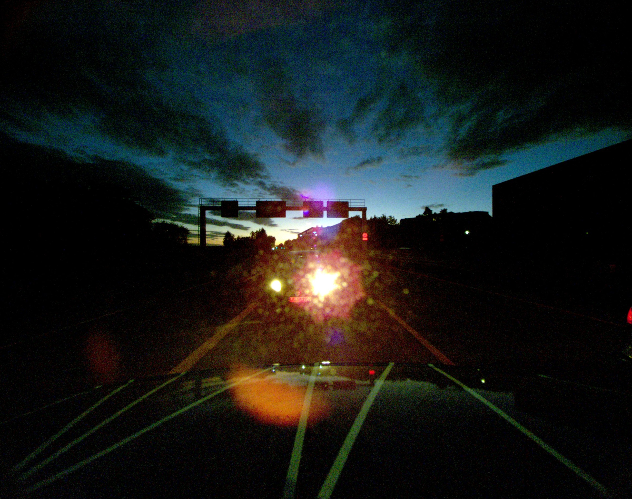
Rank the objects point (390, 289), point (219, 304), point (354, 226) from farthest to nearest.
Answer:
point (354, 226)
point (390, 289)
point (219, 304)

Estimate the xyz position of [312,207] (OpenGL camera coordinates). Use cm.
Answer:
(-61, 592, -2937)

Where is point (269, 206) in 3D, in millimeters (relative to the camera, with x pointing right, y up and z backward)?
(-6284, 5899, -29193)

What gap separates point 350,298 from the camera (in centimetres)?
728

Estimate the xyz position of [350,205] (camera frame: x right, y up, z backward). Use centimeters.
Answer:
(447, 622, -2950)

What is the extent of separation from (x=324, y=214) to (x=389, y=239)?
102ft

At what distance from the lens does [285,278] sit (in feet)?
18.3

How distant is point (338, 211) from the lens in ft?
99.3

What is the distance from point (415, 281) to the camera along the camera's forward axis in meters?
10.1

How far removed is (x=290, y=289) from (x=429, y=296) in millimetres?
4780

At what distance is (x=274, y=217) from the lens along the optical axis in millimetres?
30111

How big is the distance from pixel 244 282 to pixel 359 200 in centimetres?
2201

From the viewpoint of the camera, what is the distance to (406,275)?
11.9m

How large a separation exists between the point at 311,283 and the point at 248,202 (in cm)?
2637

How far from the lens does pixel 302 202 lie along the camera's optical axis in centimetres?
2928

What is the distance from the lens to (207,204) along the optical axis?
28.8 m

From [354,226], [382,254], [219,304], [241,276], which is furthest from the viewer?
[354,226]

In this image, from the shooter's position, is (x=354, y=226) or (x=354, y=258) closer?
(x=354, y=258)

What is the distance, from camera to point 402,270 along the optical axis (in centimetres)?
1418

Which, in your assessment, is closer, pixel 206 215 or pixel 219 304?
pixel 219 304

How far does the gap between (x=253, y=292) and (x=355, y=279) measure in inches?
203

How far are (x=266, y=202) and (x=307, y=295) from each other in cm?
2634

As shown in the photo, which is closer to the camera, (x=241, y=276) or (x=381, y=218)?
(x=241, y=276)
